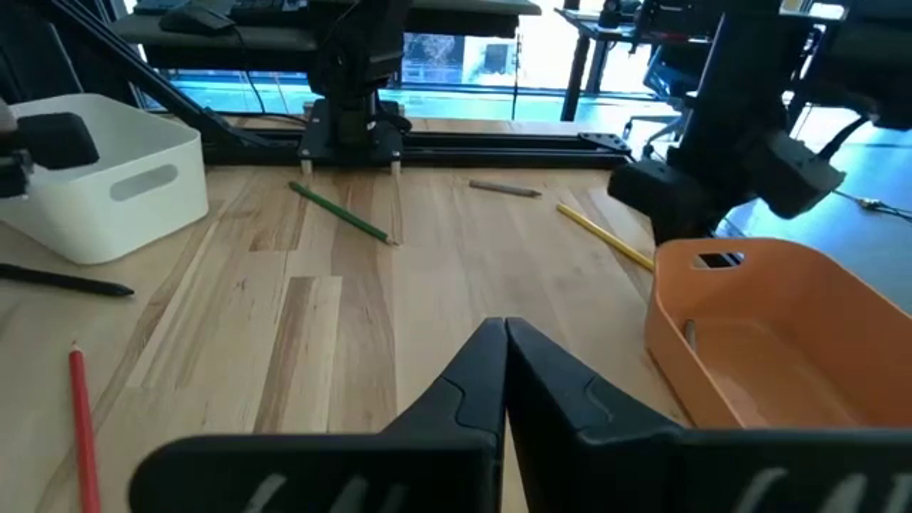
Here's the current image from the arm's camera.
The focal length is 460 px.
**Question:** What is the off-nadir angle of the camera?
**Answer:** 54 deg

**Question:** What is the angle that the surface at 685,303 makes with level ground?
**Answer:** 81 deg

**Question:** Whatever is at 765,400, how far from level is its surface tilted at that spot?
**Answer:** 3 deg

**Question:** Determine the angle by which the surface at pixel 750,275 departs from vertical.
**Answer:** 11 deg

